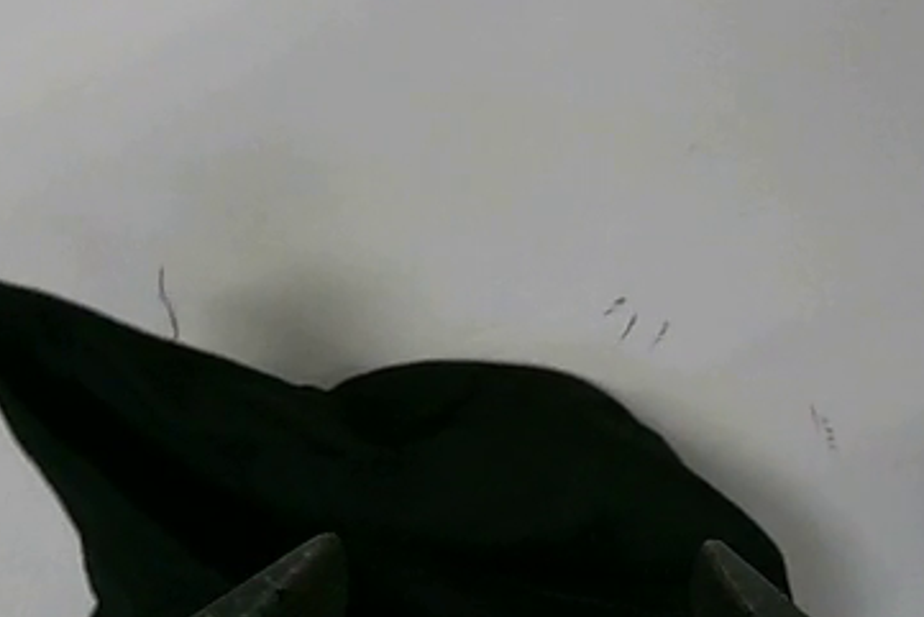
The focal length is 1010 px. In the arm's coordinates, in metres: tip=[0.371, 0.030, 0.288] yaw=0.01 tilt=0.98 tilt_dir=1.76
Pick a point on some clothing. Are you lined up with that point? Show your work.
Clothing: pixel (456, 467)
Going straight down, the gripper lands at: (717, 537)
Gap right in the image ≈ -0.094 m
Gap up in the image ≈ 0.026 m
Image right, in the arm's axes = (cos(yaw), sin(yaw)) = (cos(0.01), sin(0.01)) = (1.000, 0.010)
Image up, in the arm's axes = (-sin(yaw), cos(yaw)) = (-0.010, 1.000)
Move = gap right * image right + gap up * image up = -0.094 * (1.000, 0.010) + 0.026 * (-0.010, 1.000) = (-0.094, 0.025) m
Target = tip + move = (0.371, 0.030) + (-0.094, 0.025) = (0.277, 0.055) m
Distance to move = sqrt((-0.094)^2 + 0.025^2) = 0.097 m
Lined up (within 0.02 m)? 0.097 >= 0.02, so no
